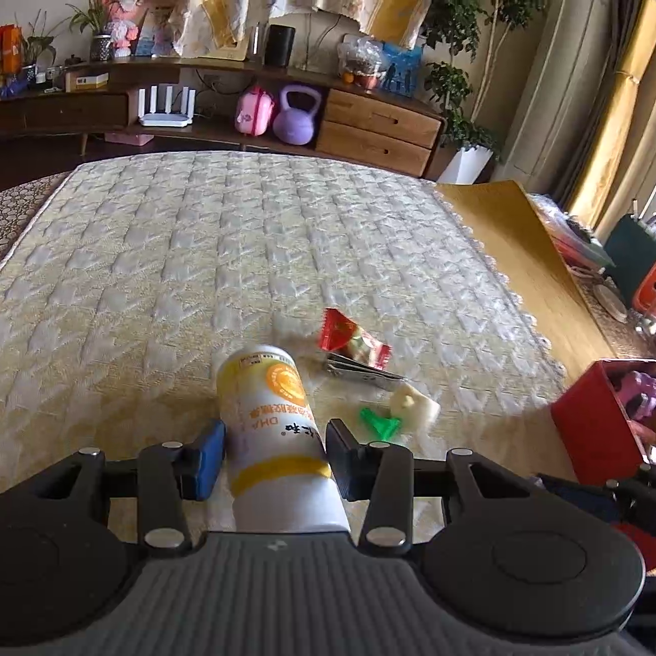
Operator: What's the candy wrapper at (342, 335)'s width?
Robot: Something like 0.9 in.
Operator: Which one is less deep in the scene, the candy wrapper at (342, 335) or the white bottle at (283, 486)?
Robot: The white bottle, I think.
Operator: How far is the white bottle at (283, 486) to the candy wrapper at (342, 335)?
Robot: I get 6.0 in.
